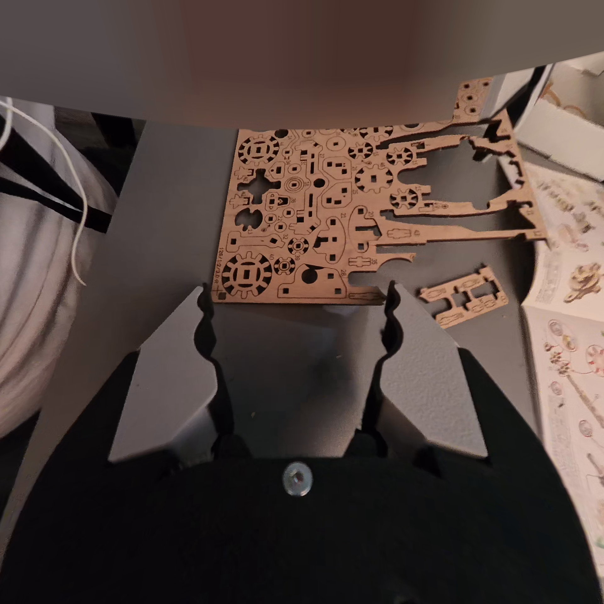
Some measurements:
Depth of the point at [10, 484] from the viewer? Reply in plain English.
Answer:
The point at [10, 484] is at a depth of 20.9 cm.
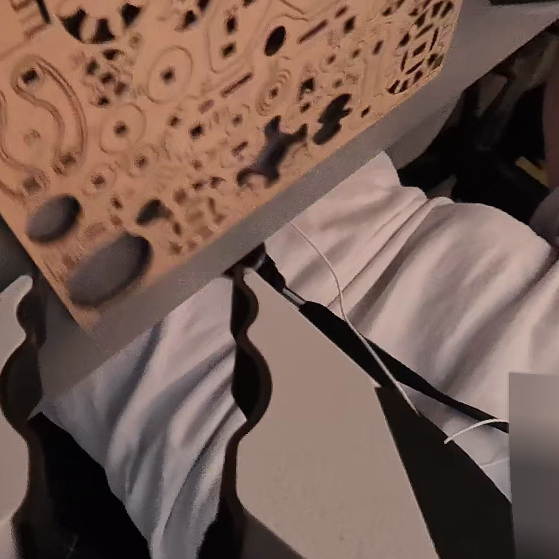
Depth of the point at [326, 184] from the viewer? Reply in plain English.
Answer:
The point at [326, 184] is at a depth of 24.1 cm.
